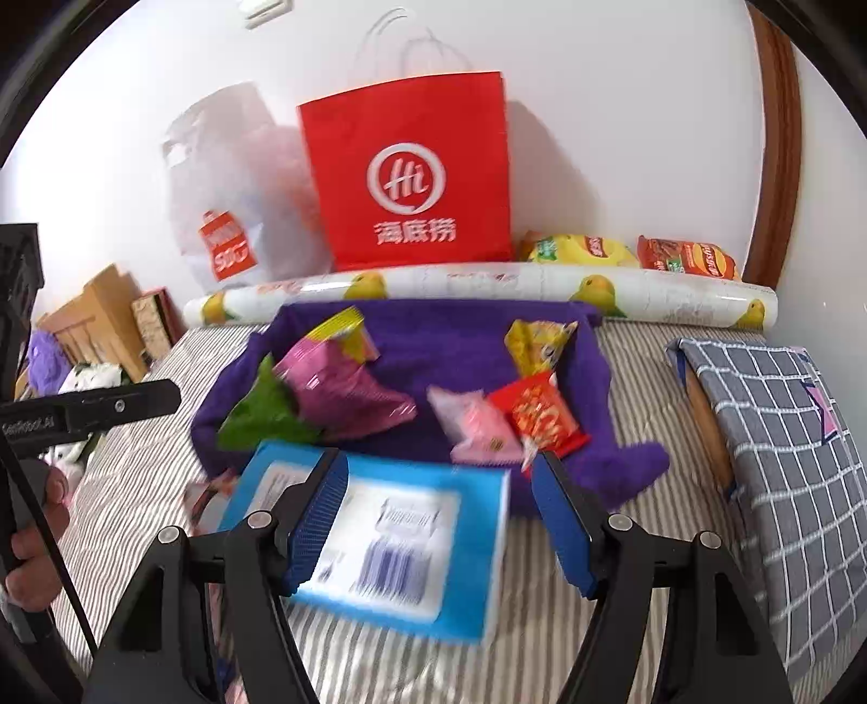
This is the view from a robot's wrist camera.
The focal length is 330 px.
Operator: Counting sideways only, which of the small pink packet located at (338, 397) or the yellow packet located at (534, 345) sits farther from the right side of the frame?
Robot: the small pink packet
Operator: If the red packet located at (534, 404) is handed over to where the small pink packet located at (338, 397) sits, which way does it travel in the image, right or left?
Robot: left
